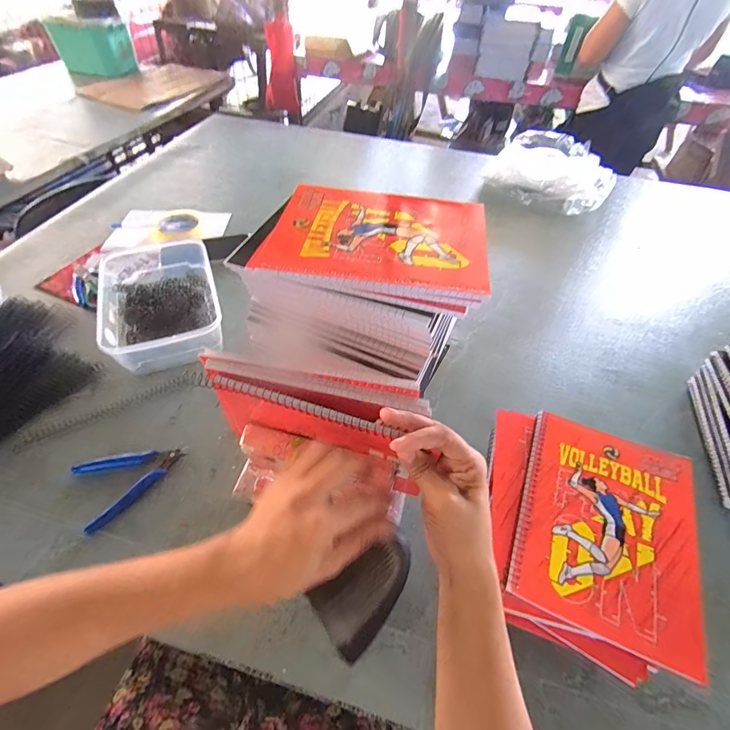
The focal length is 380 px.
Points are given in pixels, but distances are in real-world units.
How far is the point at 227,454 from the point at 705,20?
1.987 meters

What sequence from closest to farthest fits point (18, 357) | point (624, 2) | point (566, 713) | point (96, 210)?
point (566, 713), point (18, 357), point (96, 210), point (624, 2)

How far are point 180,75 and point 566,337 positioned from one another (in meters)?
2.493

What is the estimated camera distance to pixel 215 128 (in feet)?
3.785

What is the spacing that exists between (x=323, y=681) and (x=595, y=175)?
1143 millimetres

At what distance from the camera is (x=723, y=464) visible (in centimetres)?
45.6

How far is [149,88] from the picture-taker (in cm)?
200.9

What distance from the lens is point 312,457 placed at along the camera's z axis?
281 millimetres

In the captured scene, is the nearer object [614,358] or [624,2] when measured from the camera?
[614,358]

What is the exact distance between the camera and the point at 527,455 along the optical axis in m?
0.402

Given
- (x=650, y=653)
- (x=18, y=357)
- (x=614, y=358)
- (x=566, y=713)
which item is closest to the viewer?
(x=650, y=653)

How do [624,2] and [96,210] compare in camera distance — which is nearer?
[96,210]

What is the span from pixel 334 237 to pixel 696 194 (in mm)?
1365

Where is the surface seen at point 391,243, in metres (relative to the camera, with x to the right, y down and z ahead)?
(0.024, -0.112, 0.348)

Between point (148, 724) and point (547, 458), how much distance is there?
53.4cm

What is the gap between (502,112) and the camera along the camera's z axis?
7.155 feet

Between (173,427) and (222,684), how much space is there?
32.8 cm

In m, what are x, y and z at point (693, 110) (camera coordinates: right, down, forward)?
(1.422, -1.099, 1.637)

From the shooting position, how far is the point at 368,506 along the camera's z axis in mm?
274

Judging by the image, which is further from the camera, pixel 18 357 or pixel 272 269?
pixel 18 357

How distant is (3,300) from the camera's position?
1.946ft

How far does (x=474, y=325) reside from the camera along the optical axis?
0.635 m

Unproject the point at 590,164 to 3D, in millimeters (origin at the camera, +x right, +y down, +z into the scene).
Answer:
(582, -518, 975)
